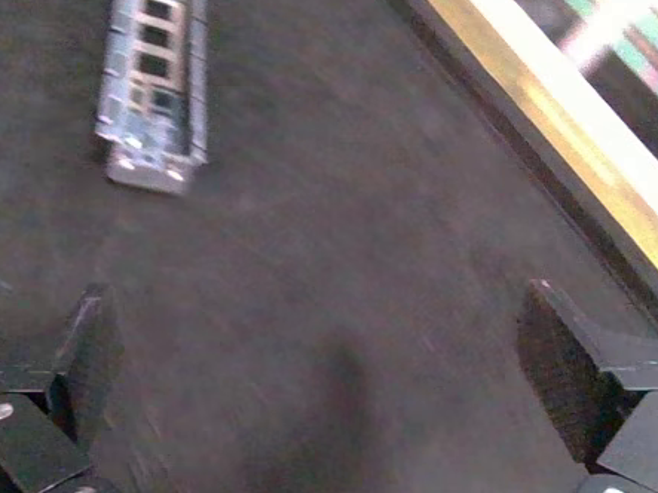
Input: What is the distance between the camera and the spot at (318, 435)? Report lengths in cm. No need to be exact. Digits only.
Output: 21
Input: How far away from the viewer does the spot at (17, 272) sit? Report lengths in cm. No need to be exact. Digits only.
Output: 19
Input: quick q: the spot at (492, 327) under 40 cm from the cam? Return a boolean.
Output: true
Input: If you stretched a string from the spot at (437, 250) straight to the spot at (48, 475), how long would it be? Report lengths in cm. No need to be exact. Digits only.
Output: 22
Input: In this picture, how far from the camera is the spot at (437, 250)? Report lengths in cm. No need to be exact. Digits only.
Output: 29
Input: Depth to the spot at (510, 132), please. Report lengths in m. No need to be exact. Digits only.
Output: 0.36
